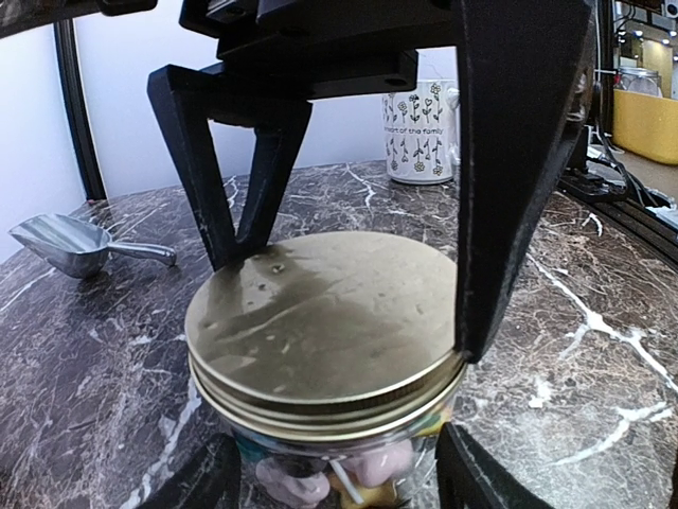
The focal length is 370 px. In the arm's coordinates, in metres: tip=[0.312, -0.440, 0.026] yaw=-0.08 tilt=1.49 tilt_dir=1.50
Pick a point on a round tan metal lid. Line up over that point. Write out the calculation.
Round tan metal lid: pixel (337, 317)
Where the gripper would land: (339, 449)
Gap right in the image ≈ 0.003 m
Gap up in the image ≈ 0.016 m
Image right, in the arm's axes = (cos(yaw), sin(yaw)) = (cos(-0.08), sin(-0.08)) = (0.997, -0.080)
Image up, in the arm's axes = (-sin(yaw), cos(yaw)) = (0.080, 0.997)
Move = gap right × image right + gap up × image up = 0.003 × (0.997, -0.080) + 0.016 × (0.080, 0.997) = (0.004, 0.016) m
New position = tip + move = (0.312, -0.440) + (0.004, 0.016) = (0.316, -0.424) m
Distance to move = √(0.004² + 0.016²) = 0.016 m
Lined up already (within 0.02 m)? 0.016 < 0.02, so yes
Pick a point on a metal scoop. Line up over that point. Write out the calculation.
Metal scoop: pixel (59, 246)
Where the gripper would land: (339, 449)
Gap right in the image ≈ -0.253 m
Gap up in the image ≈ 0.182 m
Image right, in the arm's axes = (cos(yaw), sin(yaw)) = (cos(-0.08), sin(-0.08)) = (0.997, -0.080)
Image up, in the arm's axes = (-sin(yaw), cos(yaw)) = (0.080, 0.997)
Move = gap right × image right + gap up × image up = -0.253 × (0.997, -0.080) + 0.182 × (0.080, 0.997) = (-0.238, 0.202) m
New position = tip + move = (0.312, -0.440) + (-0.238, 0.202) = (0.074, -0.238) m
Distance to move = √((-0.238)² + 0.202²) = 0.312 m
Lined up already (within 0.02 m)? 0.312 ≥ 0.02, so no
